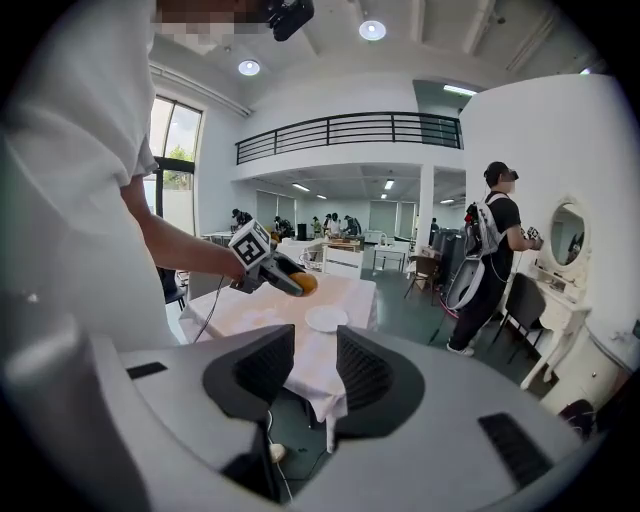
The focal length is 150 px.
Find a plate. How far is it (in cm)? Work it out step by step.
Pixel: (327, 319)
Endpoints: (305, 319), (348, 319)
Apparent span = 348 - 305 = 43 px
Real span: about 15.5 cm
Depth = focal length * real span / apparent span = 150 * 15.5 / 43 = 54.1 cm
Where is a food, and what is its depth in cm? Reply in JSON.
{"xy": [305, 283], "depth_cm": 35.9}
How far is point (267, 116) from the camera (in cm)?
359.6
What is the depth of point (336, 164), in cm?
320.2
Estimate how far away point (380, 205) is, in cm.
578.5
